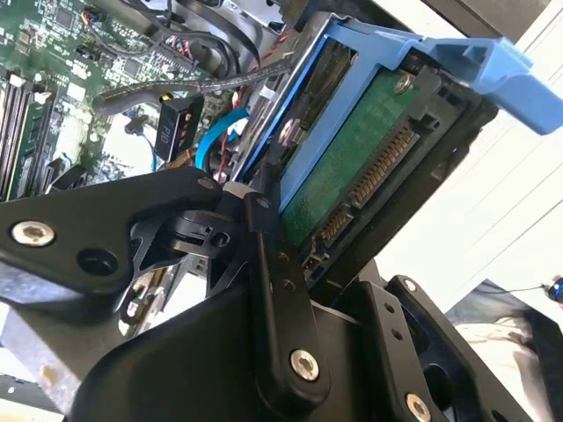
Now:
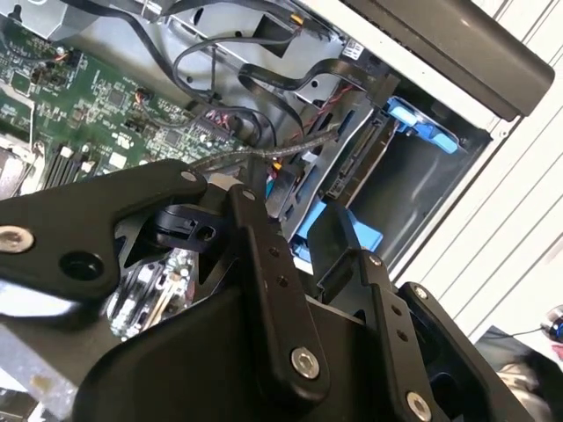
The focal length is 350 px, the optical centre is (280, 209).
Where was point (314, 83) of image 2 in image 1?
[270, 2]
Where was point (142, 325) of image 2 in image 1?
hidden
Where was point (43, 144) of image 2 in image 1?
out of view
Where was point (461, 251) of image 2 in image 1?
[454, 204]
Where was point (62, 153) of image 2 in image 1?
[12, 82]
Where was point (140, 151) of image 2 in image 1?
[98, 82]
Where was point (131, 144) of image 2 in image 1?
[88, 74]
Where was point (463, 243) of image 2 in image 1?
[457, 195]
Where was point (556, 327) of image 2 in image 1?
[557, 287]
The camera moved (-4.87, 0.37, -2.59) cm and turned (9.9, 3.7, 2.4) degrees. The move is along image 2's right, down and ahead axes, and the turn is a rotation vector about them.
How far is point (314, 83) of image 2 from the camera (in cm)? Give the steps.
In image 1: (270, 2)
Lens distortion: small
Without the rotation = (270, 2) rotated by (-9.9, -3.7, -2.4) degrees = (242, 77)
Shift in x = 242 - 314 = -72 px
Pixels from centre = 242 - 280 = -38 px
Depth = (focal length * move right - pixels from centre * move ahead) / shift = (350 * (-4.87) - (-38) * (-2.59)) / (-72) = (-1704.5 - 98.42) / (-72) = -1802.92 / (-72) = 25.0 cm
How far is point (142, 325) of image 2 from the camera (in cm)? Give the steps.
In image 1: hidden, so can't triangulate
Depth by eye ~ 39.2 cm
